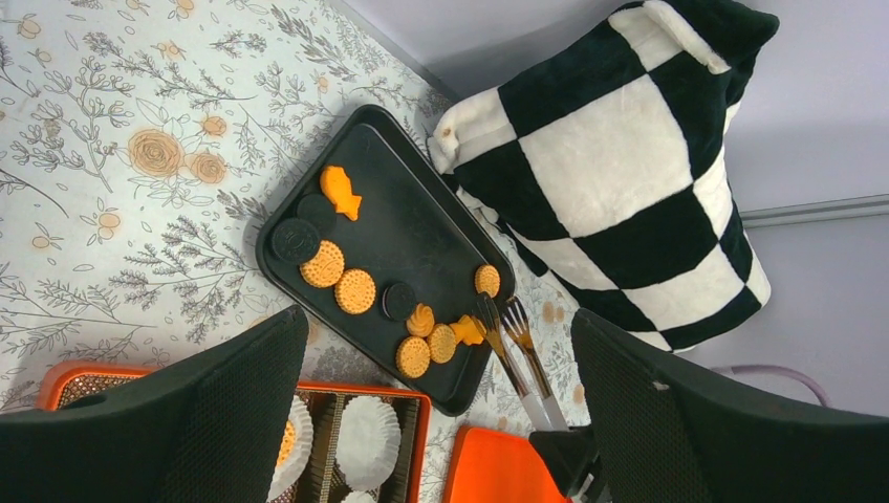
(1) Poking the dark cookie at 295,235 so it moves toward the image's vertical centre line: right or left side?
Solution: left
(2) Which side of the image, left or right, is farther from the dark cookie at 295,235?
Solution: right
